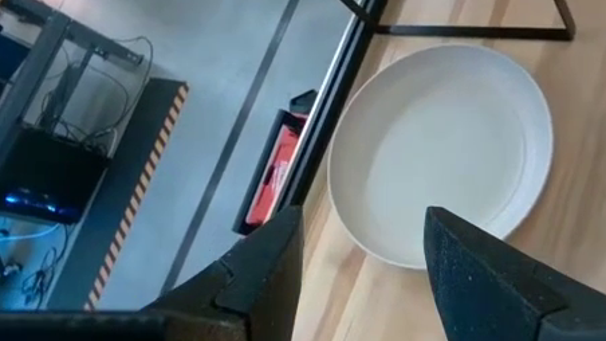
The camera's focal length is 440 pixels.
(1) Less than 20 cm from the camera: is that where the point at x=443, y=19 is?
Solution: no
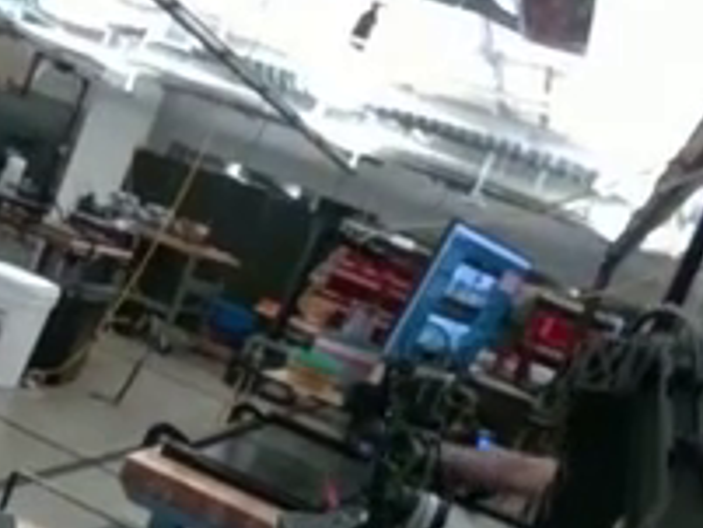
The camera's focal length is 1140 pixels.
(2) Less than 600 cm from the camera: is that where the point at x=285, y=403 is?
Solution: yes
